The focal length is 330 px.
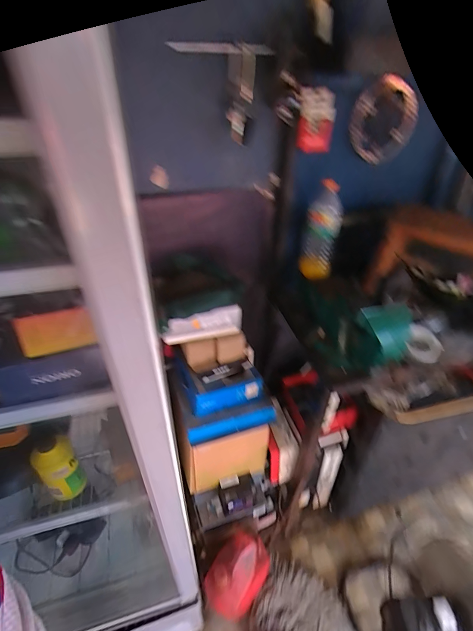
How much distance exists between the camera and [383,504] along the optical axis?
134.6cm

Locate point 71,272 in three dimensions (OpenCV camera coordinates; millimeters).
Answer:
(-178, -46, 352)

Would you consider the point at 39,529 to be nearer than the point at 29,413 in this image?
No

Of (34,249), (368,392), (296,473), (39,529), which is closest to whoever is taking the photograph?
(34,249)

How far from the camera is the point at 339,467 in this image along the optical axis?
1.17 meters

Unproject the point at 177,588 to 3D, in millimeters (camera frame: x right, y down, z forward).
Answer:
(-149, 691, 829)

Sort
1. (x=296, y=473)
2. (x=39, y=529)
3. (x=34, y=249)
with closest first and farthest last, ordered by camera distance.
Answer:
(x=34, y=249) < (x=39, y=529) < (x=296, y=473)

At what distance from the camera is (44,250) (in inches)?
17.23

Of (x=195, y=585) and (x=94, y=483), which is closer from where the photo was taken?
(x=195, y=585)

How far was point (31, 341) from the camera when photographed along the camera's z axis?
0.43 metres

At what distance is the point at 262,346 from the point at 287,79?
80.5 cm

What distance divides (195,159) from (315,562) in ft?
4.55

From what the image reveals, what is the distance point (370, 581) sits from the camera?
1.15 m

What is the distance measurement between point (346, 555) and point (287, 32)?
1563mm

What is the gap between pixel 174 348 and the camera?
110.6 cm

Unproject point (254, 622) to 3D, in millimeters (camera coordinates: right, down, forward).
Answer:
(58, 977, 1041)

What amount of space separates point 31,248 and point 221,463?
0.84 m

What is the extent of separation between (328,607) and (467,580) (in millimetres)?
445

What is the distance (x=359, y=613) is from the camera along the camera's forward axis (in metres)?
1.10

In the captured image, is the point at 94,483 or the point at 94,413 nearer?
the point at 94,413

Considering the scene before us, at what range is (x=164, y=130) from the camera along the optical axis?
0.62 meters

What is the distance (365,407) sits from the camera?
1.02 metres

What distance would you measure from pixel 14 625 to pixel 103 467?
84.7 centimetres
